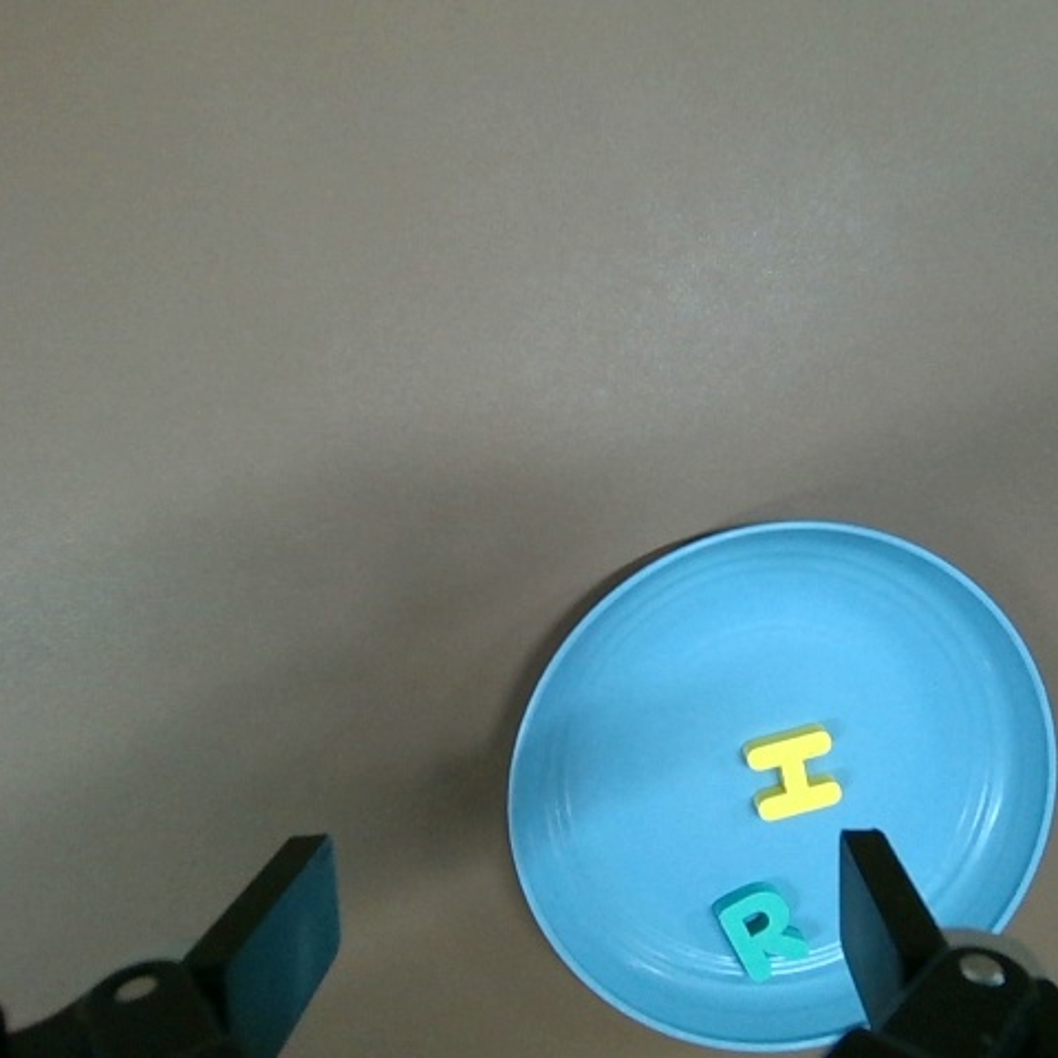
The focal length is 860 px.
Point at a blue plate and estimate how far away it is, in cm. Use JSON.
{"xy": [642, 750], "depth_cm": 31.2}
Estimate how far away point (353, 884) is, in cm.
31.3
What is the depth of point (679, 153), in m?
0.292
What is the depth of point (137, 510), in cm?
28.8
